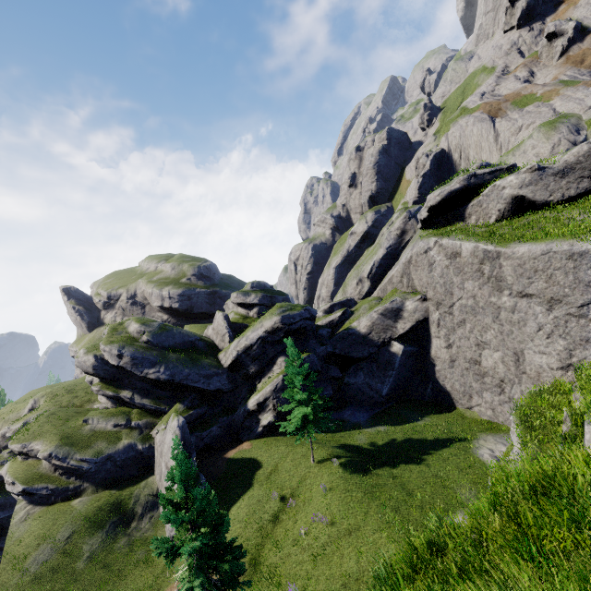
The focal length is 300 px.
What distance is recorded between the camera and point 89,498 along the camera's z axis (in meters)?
26.2

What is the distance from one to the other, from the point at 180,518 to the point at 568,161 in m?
37.9

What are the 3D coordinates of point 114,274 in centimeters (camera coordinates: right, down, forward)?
(-4429, -507, 7212)

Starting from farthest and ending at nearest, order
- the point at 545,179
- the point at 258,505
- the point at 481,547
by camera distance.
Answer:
the point at 545,179 → the point at 258,505 → the point at 481,547

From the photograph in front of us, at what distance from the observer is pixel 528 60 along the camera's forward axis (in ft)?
182

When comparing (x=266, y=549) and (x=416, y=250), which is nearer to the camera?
(x=266, y=549)

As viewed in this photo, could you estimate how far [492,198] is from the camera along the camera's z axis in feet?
91.6

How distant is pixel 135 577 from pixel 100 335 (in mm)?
48722

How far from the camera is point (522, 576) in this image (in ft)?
17.3

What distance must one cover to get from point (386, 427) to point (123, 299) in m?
56.6

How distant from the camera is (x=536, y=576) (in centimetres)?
516

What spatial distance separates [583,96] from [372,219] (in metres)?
34.3

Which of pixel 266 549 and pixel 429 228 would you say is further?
pixel 429 228

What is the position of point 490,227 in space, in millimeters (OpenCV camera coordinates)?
(18393, -6392, 27828)

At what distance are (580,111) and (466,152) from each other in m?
14.3

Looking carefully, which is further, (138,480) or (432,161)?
(432,161)

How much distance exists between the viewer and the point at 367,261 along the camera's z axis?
46281 millimetres

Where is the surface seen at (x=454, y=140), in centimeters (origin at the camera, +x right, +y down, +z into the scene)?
(2776, -2696, 5150)

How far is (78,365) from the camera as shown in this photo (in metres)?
34.7

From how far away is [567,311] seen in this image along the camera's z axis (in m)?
19.5

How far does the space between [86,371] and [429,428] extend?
37834 millimetres

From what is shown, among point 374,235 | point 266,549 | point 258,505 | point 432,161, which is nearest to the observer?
point 266,549

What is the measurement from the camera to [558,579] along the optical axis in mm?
4605
